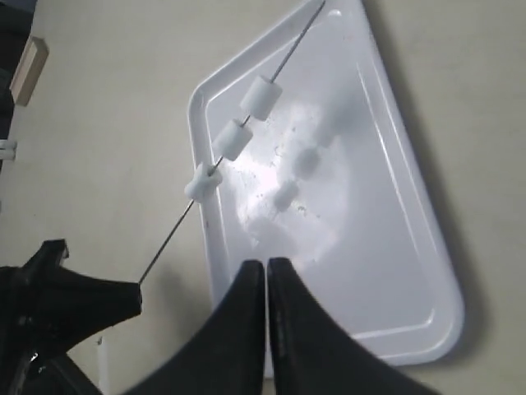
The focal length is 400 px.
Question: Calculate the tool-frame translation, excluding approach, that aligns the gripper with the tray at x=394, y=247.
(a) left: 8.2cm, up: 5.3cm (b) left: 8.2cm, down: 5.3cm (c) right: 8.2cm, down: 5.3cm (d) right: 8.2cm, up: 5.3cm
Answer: c

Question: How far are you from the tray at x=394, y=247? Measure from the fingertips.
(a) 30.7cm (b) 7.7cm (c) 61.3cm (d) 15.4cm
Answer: d

